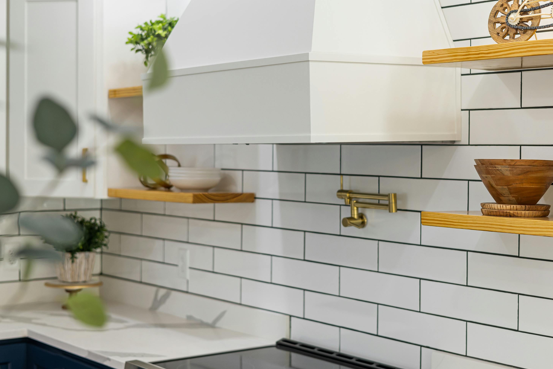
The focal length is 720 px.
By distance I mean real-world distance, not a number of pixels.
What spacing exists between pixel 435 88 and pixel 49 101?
1817mm

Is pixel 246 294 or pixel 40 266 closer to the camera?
pixel 246 294

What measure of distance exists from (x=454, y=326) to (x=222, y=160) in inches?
48.0

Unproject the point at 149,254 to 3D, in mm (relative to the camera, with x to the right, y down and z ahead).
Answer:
(-579, 318, 3301)

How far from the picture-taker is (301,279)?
255 cm

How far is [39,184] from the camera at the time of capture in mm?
3079

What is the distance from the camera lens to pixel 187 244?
3.07 metres

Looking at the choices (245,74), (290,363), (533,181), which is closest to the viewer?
(533,181)

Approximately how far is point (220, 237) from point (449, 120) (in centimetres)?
120

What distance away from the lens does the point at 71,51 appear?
121 inches

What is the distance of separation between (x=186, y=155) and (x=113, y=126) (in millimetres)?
2855

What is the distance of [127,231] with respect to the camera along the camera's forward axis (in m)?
3.46

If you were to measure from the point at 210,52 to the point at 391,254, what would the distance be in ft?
2.73

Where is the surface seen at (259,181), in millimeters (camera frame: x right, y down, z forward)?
(-65, -10, 2727)

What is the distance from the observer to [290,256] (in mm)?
2591

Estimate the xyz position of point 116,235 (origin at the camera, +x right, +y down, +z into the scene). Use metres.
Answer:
(-0.78, 0.25, 3.53)

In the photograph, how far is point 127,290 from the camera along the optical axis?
3.44 metres

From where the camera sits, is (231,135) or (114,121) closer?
(231,135)

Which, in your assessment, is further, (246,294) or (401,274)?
(246,294)

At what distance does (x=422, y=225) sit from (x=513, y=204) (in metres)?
0.45

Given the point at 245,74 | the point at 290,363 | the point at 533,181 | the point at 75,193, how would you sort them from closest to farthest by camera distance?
the point at 533,181, the point at 245,74, the point at 290,363, the point at 75,193

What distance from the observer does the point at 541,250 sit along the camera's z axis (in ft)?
6.10

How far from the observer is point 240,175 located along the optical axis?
2823 mm
